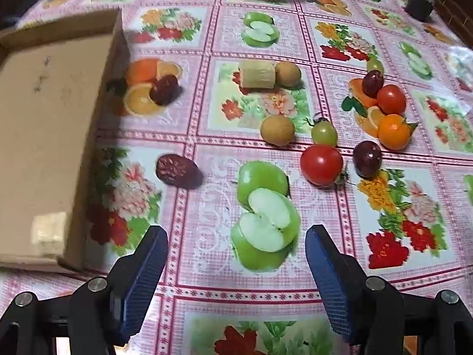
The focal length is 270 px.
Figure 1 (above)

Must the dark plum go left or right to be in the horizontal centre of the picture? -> Left
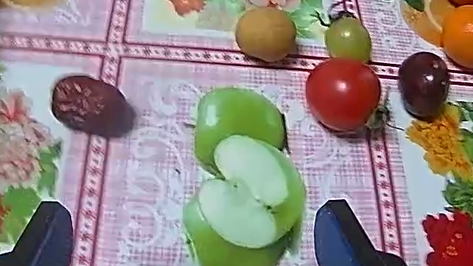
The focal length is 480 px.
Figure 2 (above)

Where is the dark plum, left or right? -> Right
